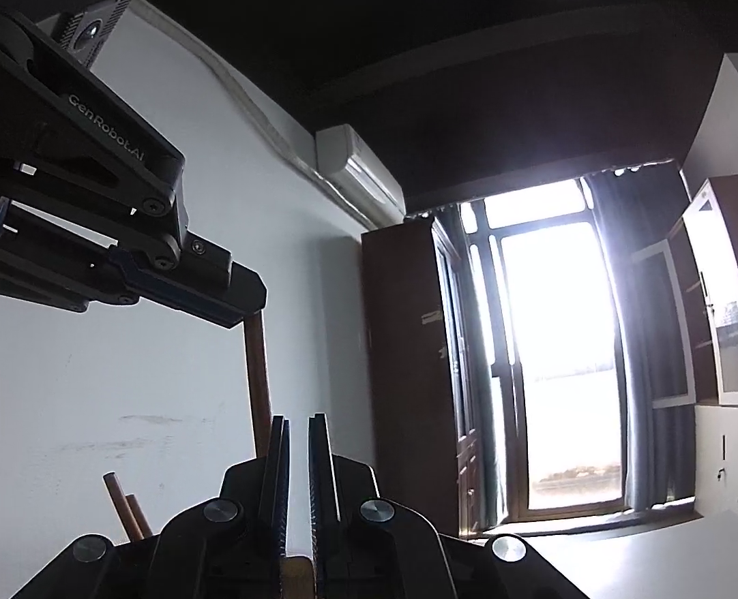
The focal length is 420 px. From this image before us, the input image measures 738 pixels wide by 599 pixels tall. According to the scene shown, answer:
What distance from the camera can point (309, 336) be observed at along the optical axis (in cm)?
170.7

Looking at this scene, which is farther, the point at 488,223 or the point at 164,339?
the point at 488,223

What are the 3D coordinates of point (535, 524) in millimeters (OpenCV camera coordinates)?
(1217, 1513, 2458)

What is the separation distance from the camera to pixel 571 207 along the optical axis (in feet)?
9.71

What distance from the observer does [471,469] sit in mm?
2277

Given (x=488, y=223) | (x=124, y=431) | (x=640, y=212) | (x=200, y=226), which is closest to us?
(x=124, y=431)

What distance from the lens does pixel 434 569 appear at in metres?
0.06

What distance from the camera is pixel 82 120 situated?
3.03 inches

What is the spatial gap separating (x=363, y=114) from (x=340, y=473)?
2.62 m

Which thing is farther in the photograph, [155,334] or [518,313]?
[518,313]

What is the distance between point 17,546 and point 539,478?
309.0cm

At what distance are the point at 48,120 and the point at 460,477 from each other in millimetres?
2148

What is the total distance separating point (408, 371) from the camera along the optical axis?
2.11 m

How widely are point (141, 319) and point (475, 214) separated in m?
2.85

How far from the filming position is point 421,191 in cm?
305.1

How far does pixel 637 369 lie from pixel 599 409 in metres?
0.44

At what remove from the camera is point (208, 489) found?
1.04m

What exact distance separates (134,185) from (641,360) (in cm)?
302.3

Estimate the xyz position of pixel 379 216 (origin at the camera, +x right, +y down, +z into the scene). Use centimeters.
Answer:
(7.2, -51.1, 255.3)

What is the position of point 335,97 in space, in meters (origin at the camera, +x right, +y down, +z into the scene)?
(-0.161, -1.205, 2.294)

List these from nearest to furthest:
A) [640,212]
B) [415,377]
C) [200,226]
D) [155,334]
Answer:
[155,334], [200,226], [415,377], [640,212]

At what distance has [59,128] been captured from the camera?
7.4cm

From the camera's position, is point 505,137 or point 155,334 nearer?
point 155,334
